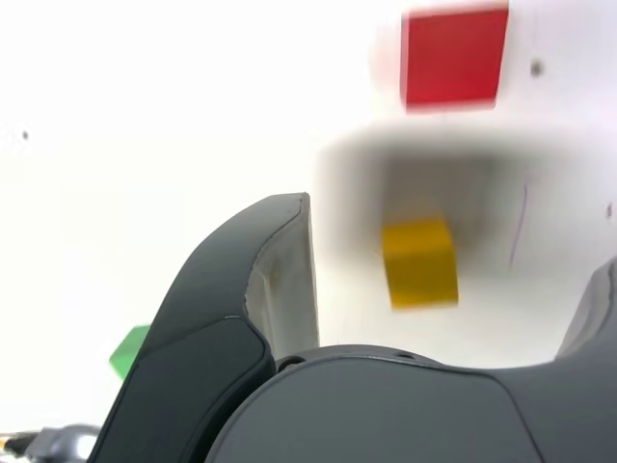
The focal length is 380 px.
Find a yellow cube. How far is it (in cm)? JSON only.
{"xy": [418, 261], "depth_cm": 21.9}
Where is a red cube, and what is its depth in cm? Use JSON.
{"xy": [452, 58], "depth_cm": 16.6}
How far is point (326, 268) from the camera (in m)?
0.276
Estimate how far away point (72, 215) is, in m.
0.285
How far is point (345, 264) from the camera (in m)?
0.272
